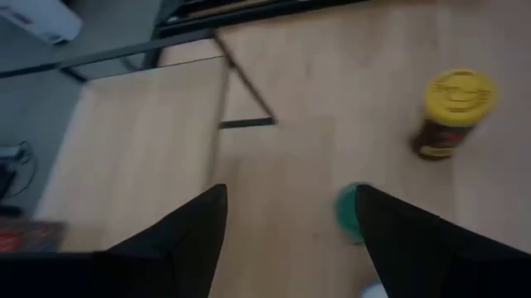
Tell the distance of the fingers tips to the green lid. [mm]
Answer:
114
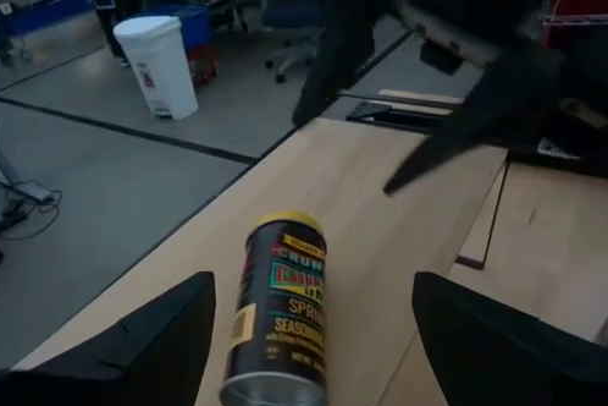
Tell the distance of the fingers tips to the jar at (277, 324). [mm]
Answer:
80
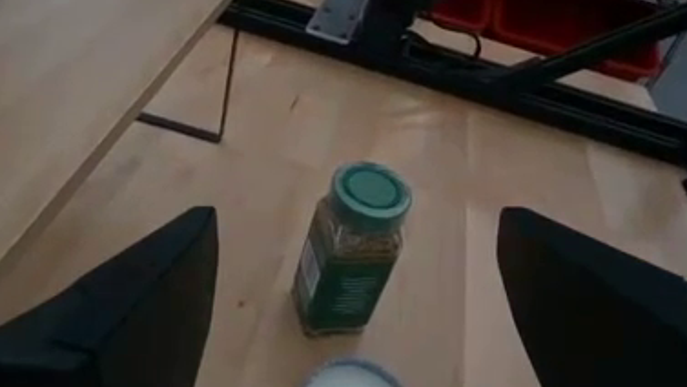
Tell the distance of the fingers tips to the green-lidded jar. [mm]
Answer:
214
